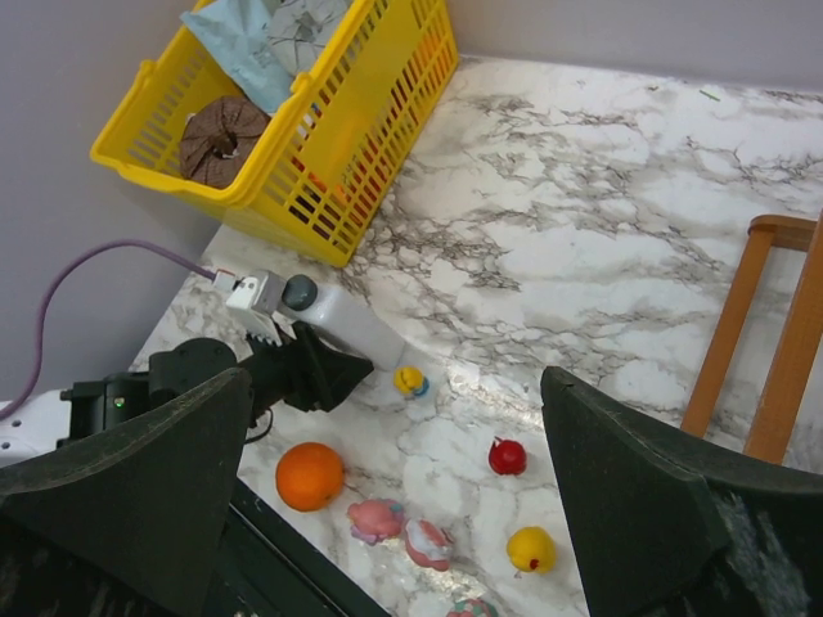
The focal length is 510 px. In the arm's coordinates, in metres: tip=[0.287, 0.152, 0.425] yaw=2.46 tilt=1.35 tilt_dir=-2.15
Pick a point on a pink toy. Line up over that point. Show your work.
Pink toy: pixel (378, 519)
Where the gripper would land: (576, 502)
Gap right in the image ~ -0.192 m
Gap up in the image ~ -0.013 m
Image right, in the arm's axes = (cos(yaw), sin(yaw)) = (cos(2.46), sin(2.46)) = (-0.777, 0.630)
Image up, in the arm's axes = (-sin(yaw), cos(yaw)) = (-0.630, -0.777)
Move = gap right * image right + gap up * image up = -0.192 * (-0.777, 0.630) + (-0.013) * (-0.630, -0.777) = (0.157, -0.111) m
Goal = tip + move = (0.287, 0.152) + (0.157, -0.111) = (0.444, 0.041) m
Distance to move = sqrt(0.157**2 + (-0.111)**2) = 0.192 m
Lined up to begin with (within 0.02 m)? 0.192 >= 0.02, so no
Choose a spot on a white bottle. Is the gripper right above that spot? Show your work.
White bottle: pixel (341, 318)
Where the gripper would land: (576, 502)
Gap right in the image ~ -0.193 m
Gap up in the image ~ 0.177 m
Image right, in the arm's axes = (cos(yaw), sin(yaw)) = (cos(2.46), sin(2.46)) = (-0.777, 0.630)
Image up, in the arm's axes = (-sin(yaw), cos(yaw)) = (-0.630, -0.777)
Move = gap right * image right + gap up * image up = -0.193 * (-0.777, 0.630) + 0.177 * (-0.630, -0.777) = (0.038, -0.259) m
Goal = tip + move = (0.287, 0.152) + (0.038, -0.259) = (0.325, -0.107) m
Distance to move = sqrt(0.038**2 + (-0.259)**2) = 0.262 m
Lined up (within 0.02 m)? 0.262 >= 0.02, so no
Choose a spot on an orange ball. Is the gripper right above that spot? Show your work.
Orange ball: pixel (310, 469)
Where the gripper would land: (576, 502)
Gap right in the image ~ -0.267 m
Gap up in the image ~ 0.040 m
Image right, in the arm's axes = (cos(yaw), sin(yaw)) = (cos(2.46), sin(2.46)) = (-0.777, 0.630)
Image up, in the arm's axes = (-sin(yaw), cos(yaw)) = (-0.630, -0.777)
Move = gap right * image right + gap up * image up = -0.267 * (-0.777, 0.630) + 0.040 * (-0.630, -0.777) = (0.182, -0.199) m
Goal = tip + move = (0.287, 0.152) + (0.182, -0.199) = (0.469, -0.047) m
Distance to move = sqrt(0.182**2 + (-0.199)**2) = 0.270 m
Lined up (within 0.02 m)? 0.270 >= 0.02, so no
